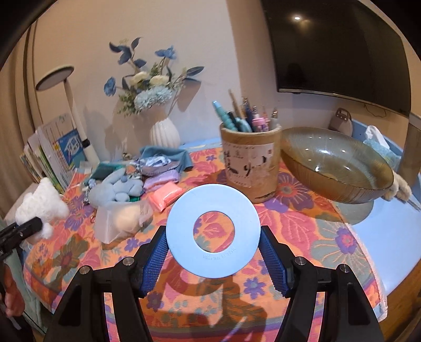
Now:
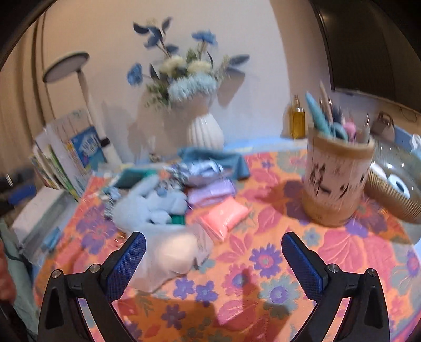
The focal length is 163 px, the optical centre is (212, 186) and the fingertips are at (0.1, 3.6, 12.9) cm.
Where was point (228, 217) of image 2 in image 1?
[166, 194]
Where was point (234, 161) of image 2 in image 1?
[180, 156]
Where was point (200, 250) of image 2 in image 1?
[141, 214]
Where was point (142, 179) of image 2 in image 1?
[113, 172]
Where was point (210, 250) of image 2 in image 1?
[149, 215]
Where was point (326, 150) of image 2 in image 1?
[227, 140]
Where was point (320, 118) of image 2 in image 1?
[223, 116]
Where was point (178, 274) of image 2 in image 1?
[128, 233]
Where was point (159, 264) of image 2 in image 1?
[115, 226]
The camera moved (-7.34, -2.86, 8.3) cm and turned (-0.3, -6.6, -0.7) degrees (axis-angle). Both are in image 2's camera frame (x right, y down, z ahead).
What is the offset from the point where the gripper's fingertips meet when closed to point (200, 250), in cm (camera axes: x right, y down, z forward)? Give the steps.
Same point in image 1: (141, 214)
Lens distortion: small
With the camera's turn undone = (141, 214) rotated by (0.3, 6.6, 0.7) degrees = (162, 211)
Parallax in y = 211 - 250 = -39 px
Pixels from centre = 211 - 186 = 25 px
Depth = (focal length * move down - pixels from centre * move ahead) / parallax = (163 * (-2.86) - 25 * 8.3) / (-39) = (-466.18 - 207.5) / (-39) = -673.68 / (-39) = 17.3 cm
Right of the camera ≈ -1.4 cm
Down from the camera ≈ 7.2 cm
From the fingertips = (right, down, depth) - fingertips = (-1.4, 7.2, 17.3) - (0.1, 3.6, 12.9) = (-1.5, 3.6, 4.4) cm
Is that point where the fingertips would close? no
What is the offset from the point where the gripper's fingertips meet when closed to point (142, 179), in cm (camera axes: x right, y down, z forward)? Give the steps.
Same point in image 1: (113, 172)
Lens distortion: too large to triangulate
Depth ≈ 33.0 cm
Right of the camera ≈ -15.2 cm
Down from the camera ≈ -1.5 cm
From the fingertips = (right, down, depth) - fingertips = (-15.2, -1.5, 33.0) - (0.1, 3.6, 12.9) = (-15.3, -5.1, 20.1) cm
Is that point where the fingertips would close? no
